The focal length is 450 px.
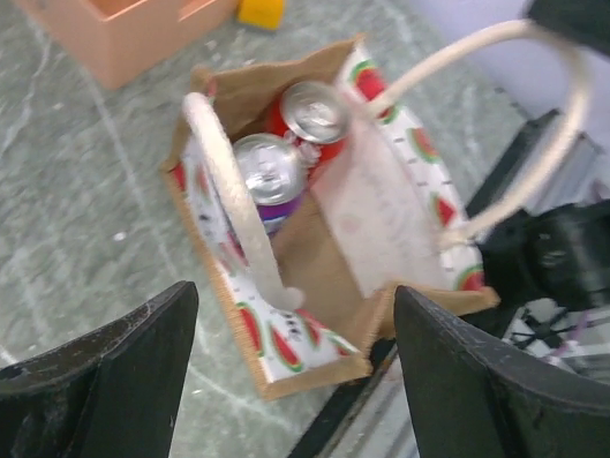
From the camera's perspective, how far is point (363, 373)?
240 millimetres

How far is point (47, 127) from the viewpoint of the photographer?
381 mm

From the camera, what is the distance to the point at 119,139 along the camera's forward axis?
0.400 metres

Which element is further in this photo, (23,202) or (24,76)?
(24,76)

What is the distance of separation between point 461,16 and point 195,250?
49.5 cm

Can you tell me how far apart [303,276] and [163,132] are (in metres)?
0.186

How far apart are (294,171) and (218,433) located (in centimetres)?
20.9

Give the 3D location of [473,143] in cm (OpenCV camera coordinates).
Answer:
(20.5, -10.4, 55.4)

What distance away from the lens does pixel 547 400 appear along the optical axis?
0.062m

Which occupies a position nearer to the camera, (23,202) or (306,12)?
(23,202)

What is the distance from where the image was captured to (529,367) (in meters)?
0.083

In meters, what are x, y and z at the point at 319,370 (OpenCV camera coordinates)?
(0.010, 0.091, 0.288)

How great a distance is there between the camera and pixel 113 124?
15.85 inches

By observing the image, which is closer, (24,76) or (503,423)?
(503,423)

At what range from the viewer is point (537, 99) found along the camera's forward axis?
620 mm

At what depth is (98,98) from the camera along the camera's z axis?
40.6 centimetres

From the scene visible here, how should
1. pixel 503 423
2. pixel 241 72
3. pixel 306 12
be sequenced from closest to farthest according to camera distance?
1. pixel 503 423
2. pixel 241 72
3. pixel 306 12

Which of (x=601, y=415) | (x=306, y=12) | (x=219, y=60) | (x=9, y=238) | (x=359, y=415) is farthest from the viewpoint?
(x=306, y=12)

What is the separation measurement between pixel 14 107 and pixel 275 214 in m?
0.254

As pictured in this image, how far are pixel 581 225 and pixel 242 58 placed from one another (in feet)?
1.172

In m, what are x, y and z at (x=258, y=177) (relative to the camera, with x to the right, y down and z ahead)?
(-0.031, -0.035, 0.304)

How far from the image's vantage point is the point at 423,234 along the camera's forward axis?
340 millimetres

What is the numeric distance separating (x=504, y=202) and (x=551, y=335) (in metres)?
0.278
